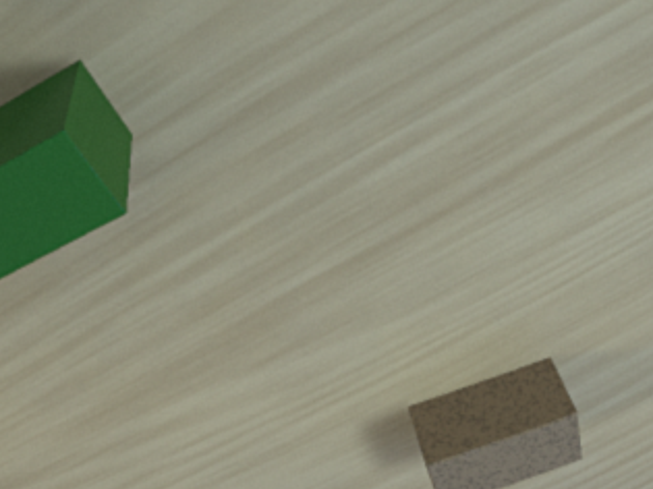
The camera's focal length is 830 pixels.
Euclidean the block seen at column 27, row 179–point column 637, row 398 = 30.5 cm
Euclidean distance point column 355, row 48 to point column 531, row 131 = 7.2 cm
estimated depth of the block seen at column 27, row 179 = 20.9 cm
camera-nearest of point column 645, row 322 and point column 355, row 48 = point column 355, row 48
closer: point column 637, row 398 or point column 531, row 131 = point column 531, row 131
